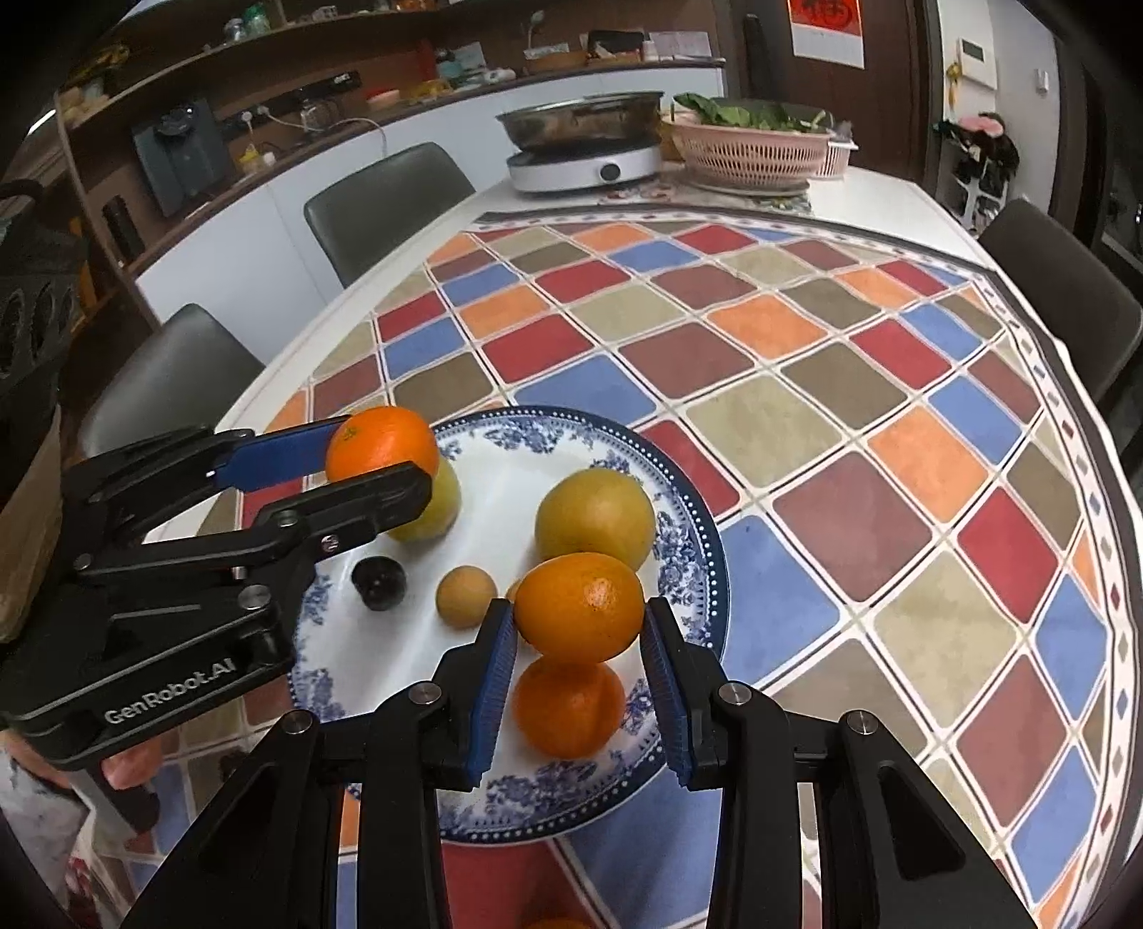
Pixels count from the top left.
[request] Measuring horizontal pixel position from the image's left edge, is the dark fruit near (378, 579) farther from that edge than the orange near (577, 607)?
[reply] No
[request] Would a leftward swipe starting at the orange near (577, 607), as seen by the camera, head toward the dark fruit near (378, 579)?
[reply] Yes
